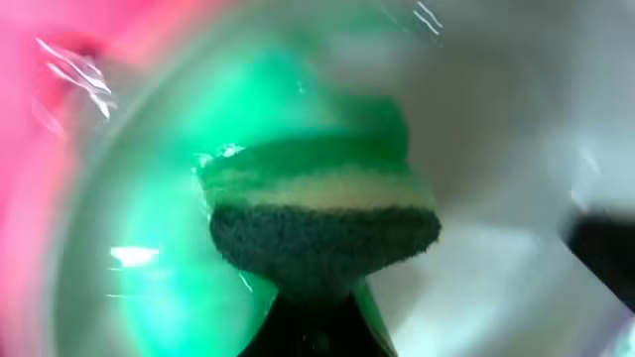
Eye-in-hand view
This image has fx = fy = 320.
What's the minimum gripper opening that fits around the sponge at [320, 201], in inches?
Roughly 2.2 inches.
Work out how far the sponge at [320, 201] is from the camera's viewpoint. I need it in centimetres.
Roughly 8.4 centimetres.
